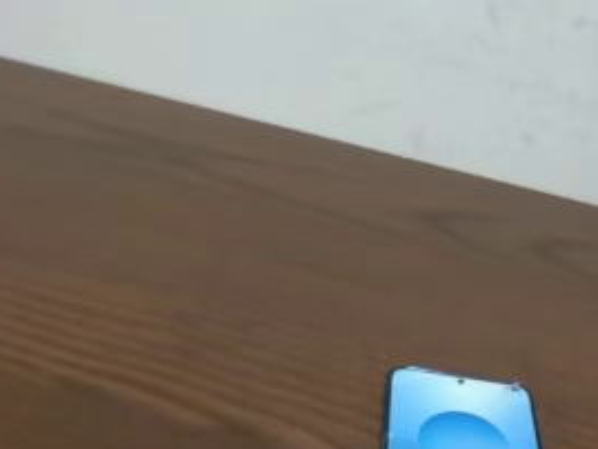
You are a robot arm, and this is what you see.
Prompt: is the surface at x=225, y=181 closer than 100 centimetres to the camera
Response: Yes.

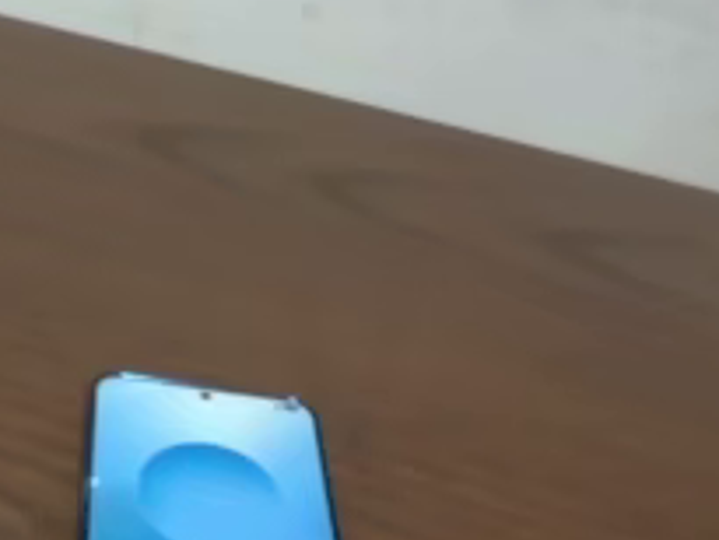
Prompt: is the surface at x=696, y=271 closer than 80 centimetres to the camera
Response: Yes.

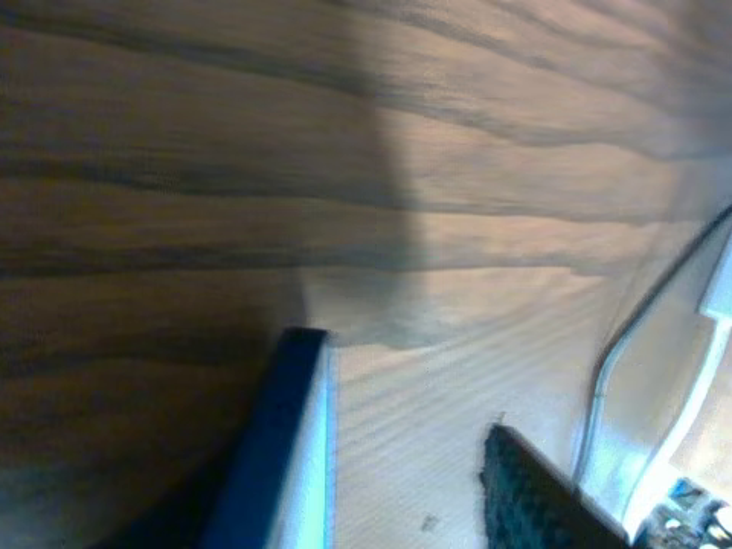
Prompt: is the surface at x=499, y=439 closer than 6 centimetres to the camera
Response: No.

